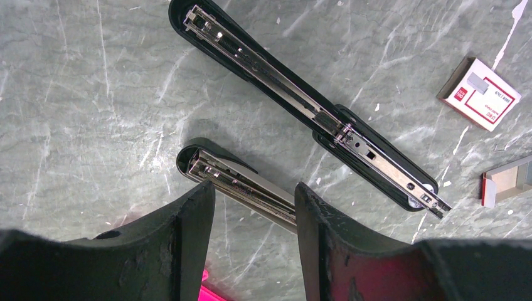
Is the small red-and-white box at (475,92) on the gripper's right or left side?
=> right
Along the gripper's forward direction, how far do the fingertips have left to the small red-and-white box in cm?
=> 10.6 cm
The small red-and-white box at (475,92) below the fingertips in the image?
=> no
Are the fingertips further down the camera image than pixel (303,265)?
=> no
